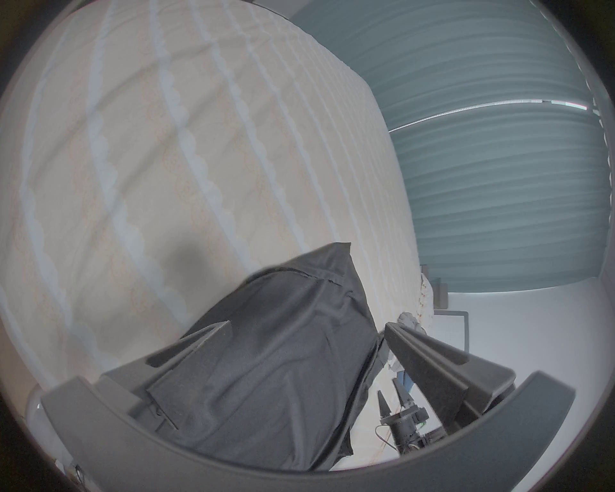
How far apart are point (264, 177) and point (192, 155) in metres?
0.080

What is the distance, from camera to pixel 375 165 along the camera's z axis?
496 millimetres

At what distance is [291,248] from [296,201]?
62 mm

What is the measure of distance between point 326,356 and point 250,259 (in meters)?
0.191

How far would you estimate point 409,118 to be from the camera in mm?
957

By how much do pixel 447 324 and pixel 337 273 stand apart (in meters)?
1.638

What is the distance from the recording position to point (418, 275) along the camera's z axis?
3.656 ft

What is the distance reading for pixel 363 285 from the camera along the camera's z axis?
1.116 feet

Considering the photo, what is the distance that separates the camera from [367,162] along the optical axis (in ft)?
1.416

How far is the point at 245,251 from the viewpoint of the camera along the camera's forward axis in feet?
0.510

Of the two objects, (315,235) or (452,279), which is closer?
(315,235)

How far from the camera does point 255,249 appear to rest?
0.164 metres

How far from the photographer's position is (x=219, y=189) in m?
0.138

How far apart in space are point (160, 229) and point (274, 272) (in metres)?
0.112

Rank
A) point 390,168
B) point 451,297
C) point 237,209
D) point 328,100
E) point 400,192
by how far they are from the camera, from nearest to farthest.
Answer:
1. point 237,209
2. point 328,100
3. point 390,168
4. point 400,192
5. point 451,297

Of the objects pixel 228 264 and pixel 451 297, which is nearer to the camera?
pixel 228 264

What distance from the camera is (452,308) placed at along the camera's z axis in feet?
4.104

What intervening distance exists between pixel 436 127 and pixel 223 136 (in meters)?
1.505

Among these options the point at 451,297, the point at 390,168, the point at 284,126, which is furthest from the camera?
the point at 451,297

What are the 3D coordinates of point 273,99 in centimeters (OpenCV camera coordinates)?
(-4.7, -20.8, 18.7)

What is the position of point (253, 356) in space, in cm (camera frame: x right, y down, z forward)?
(-5.3, 11.1, 14.2)

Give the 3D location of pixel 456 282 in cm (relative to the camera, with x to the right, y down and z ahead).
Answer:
(158.0, 39.4, 135.6)

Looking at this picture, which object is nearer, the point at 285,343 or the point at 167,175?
the point at 167,175
